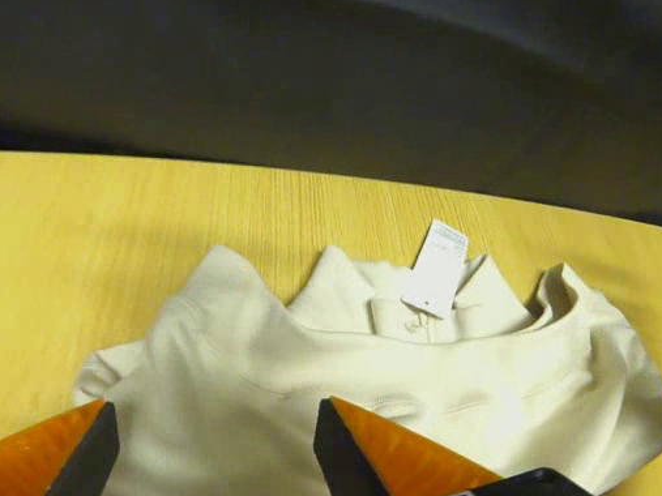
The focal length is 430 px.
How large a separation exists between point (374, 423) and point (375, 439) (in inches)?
0.45

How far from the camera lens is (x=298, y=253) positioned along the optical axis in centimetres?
29.3

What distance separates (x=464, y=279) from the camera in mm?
316

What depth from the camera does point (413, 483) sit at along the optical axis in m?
0.09

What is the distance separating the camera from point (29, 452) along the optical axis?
0.268ft

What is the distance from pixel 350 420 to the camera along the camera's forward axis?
0.436ft

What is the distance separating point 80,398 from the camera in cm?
19.3

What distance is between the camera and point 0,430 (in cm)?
16.8

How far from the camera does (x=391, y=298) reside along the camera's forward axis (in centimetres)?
28.5

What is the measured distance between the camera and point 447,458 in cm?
10.6

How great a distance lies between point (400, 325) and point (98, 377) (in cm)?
19.4

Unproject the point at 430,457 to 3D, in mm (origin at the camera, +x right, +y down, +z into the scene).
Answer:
(33, 68, 107)

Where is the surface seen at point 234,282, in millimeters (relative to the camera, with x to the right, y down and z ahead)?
(-59, 24, 251)

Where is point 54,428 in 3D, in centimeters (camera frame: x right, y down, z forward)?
(-8.4, 6.8, 10.0)

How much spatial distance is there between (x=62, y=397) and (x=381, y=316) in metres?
0.21
